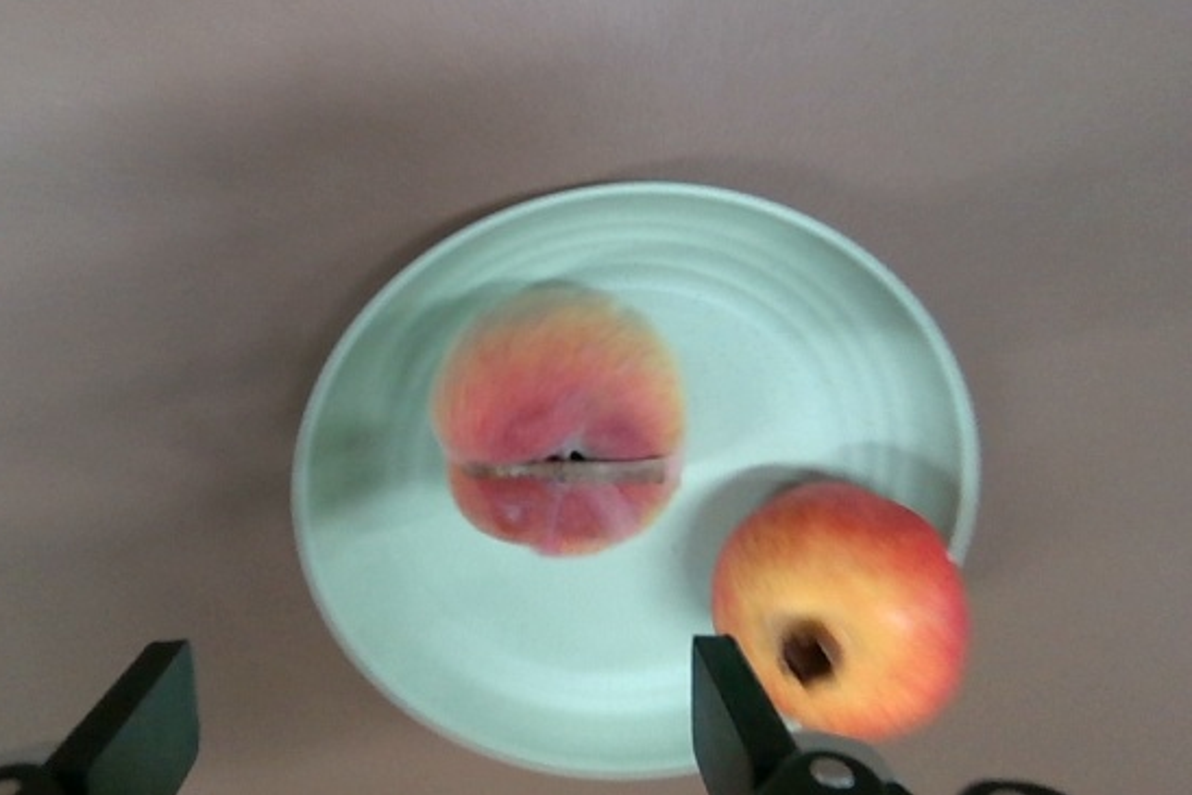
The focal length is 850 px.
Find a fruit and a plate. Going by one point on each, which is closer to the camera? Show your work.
Fruit: pixel (835, 582), depth ≈ 24.7 cm
Plate: pixel (545, 663), depth ≈ 32.4 cm
Comparison: 24.7 < 32.4
Answer: fruit
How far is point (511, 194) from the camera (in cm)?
27.3
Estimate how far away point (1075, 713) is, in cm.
33.6
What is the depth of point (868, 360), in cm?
27.9
